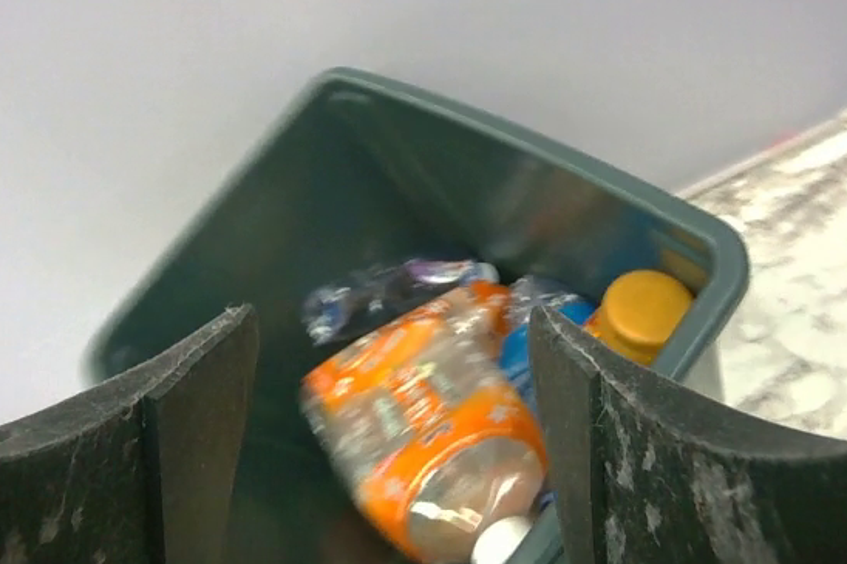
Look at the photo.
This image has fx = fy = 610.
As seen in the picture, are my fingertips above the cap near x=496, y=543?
Yes.
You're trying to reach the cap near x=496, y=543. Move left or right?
Right, I think.
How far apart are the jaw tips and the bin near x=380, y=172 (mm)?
340 mm in a straight line.
